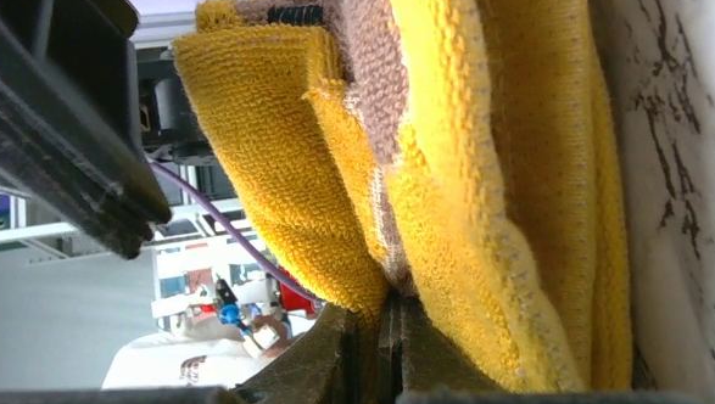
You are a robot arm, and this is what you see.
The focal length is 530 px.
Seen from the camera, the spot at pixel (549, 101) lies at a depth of 2.7 inches.
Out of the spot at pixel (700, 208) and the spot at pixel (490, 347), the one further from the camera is the spot at pixel (490, 347).
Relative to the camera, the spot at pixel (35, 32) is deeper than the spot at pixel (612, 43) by 2.3 inches.
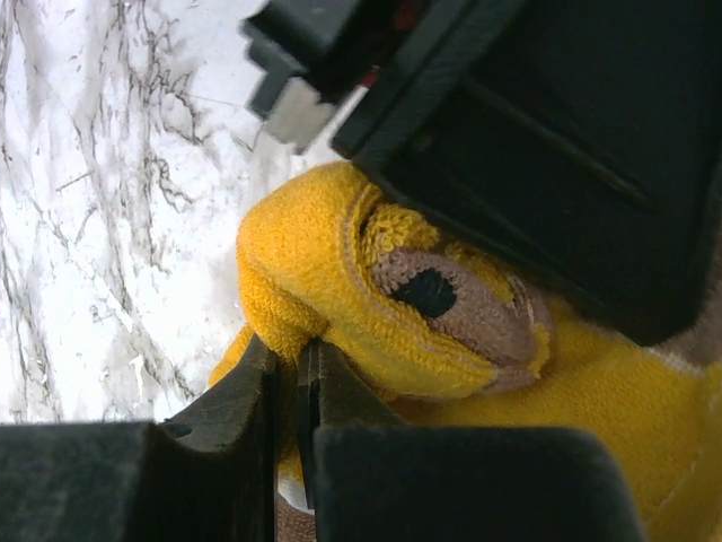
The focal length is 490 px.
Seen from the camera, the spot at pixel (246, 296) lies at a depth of 4.7 inches.
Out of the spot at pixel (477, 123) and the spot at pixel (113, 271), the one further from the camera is the spot at pixel (113, 271).
